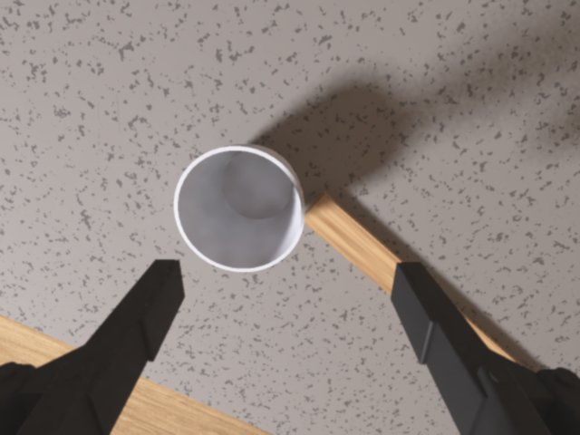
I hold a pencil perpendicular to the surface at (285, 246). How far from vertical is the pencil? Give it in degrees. 86
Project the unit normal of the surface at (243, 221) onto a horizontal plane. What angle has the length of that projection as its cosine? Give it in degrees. 12
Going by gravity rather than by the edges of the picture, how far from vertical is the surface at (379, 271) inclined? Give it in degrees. 90
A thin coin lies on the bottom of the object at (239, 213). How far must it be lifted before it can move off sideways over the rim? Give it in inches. 2.3
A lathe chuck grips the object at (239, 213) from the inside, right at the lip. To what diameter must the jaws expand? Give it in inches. 2.3
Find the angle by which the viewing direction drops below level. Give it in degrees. 71
